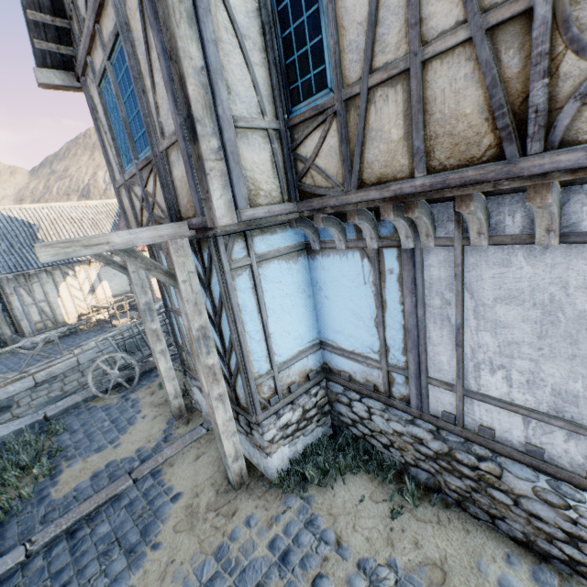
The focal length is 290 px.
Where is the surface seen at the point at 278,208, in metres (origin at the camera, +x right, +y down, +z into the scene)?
(-0.19, -1.04, 3.61)

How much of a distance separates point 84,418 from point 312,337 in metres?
6.26

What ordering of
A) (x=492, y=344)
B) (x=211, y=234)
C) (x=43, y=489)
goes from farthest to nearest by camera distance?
(x=43, y=489)
(x=211, y=234)
(x=492, y=344)

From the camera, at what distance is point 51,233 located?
1492 cm

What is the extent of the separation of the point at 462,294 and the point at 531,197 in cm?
124

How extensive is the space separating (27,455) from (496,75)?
9.20 m

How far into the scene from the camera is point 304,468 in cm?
467

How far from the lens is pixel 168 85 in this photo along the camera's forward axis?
302 centimetres

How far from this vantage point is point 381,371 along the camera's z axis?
4.41m

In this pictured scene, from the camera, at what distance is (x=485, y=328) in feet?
10.3

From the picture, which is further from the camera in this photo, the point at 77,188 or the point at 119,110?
the point at 77,188

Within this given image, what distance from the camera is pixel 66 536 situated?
14.2ft

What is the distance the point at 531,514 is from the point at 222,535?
3.73 metres

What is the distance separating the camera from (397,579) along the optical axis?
10.6ft

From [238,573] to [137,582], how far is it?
4.17 ft

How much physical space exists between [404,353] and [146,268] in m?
3.47

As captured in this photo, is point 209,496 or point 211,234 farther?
point 209,496

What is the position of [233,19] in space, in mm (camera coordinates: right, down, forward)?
(-619, -2822, 3025)

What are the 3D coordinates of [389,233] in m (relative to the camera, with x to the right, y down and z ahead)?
(1.19, -0.74, 3.64)

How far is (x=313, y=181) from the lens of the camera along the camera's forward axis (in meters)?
3.53

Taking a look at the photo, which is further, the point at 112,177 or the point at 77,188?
the point at 77,188

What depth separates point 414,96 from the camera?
2414 mm

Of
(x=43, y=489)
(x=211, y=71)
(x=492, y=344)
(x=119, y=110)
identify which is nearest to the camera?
(x=211, y=71)
